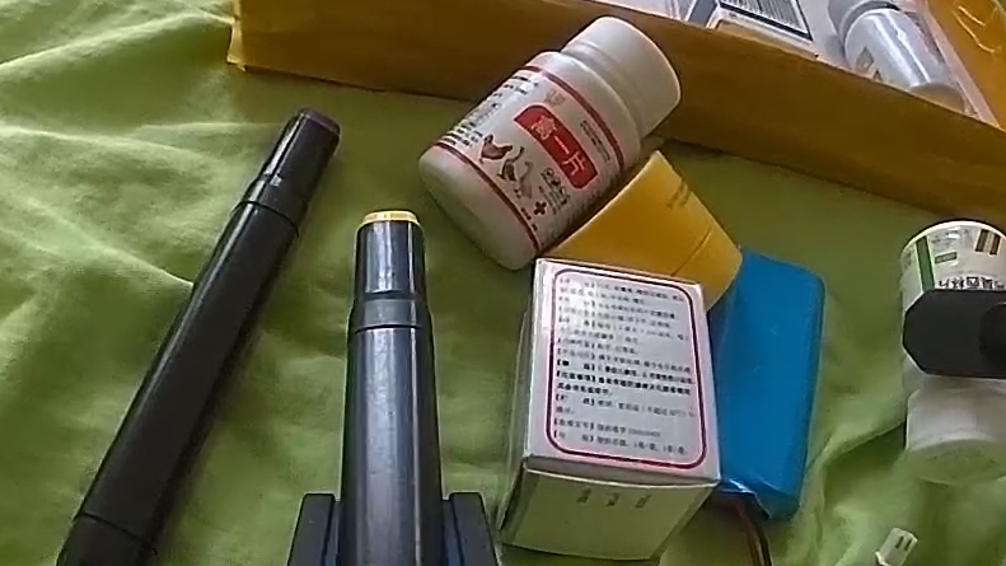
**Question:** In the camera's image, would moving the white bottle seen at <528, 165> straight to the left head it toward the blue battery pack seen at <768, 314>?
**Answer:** no

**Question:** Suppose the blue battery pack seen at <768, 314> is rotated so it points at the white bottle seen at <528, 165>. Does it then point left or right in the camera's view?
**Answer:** left

